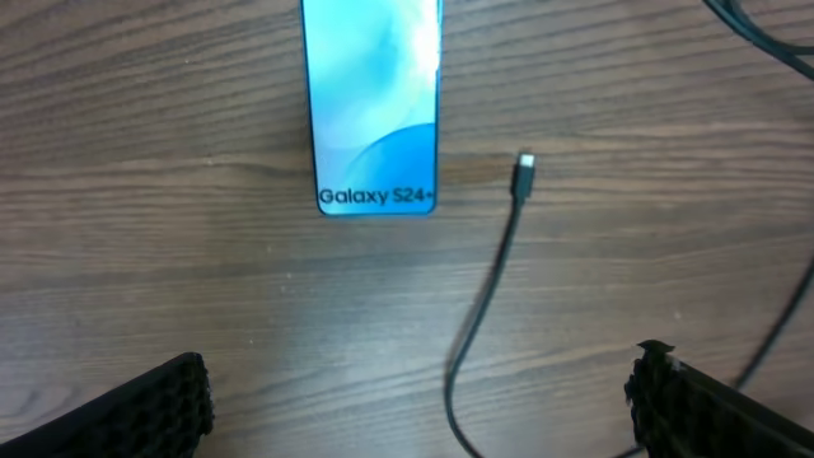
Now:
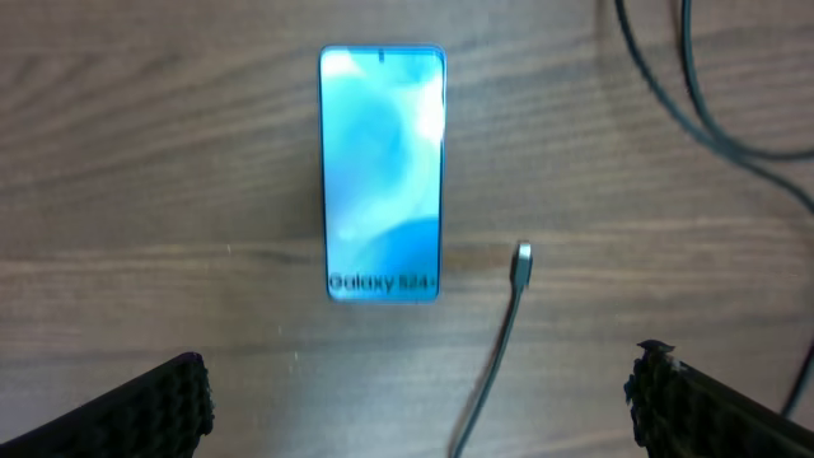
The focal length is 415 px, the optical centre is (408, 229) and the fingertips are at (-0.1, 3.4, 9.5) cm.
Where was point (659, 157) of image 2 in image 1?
[674, 53]
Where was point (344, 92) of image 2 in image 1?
out of view
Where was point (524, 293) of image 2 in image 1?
[525, 206]
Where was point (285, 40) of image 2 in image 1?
out of view
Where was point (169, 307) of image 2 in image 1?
[152, 227]
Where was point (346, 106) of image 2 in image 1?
out of view
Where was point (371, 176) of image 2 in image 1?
[360, 82]
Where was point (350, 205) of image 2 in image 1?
[338, 113]
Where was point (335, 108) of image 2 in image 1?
out of view
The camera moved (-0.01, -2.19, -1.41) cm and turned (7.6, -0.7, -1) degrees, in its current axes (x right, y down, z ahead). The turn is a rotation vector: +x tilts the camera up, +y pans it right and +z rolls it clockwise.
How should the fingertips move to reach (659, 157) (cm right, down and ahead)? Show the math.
Same point in image 1: (674, 53)
Lens distortion: small
Without the rotation = (674, 53) rotated by (-7.6, 0.7, 1) degrees = (672, 118)
Disparity in y = 118 - 157 = -39 px
Pixels from centre = 118 - 229 = -111 px
Depth = (focal length * move down - pixels from centre * move ahead) / disparity = (415 * (-2.19) - (-111) * (-1.41)) / (-39) = (-908.85 - 156.51) / (-39) = -1065.36 / (-39) = 27.3 cm
Right of the camera ≈ 16.7 cm
Down from the camera ≈ -4.9 cm
Offset = (right, down, depth) - fingertips = (16.7, -4.9, 27.3) - (-0.1, 3.4, 9.5) = (16.8, -8.3, 17.8) cm
Between the fingers? no
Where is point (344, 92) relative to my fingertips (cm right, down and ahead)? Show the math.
Same point in image 1: out of view, so can't triangulate
Depth ≈ 24.3 cm
Right of the camera = (x - centre x) * depth / focal length = (344 - 408) * 24.3 / 415 = -3.7 cm
Down from the camera = (y - centre y) * depth / focal length = (92 - 229) * 24.3 / 415 = -8.0 cm
Offset = (right, down, depth) - fingertips = (-3.7, -8.0, 24.3) - (-0.1, 3.4, 9.5) = (-3.6, -11.4, 14.8) cm
Between the fingers? no
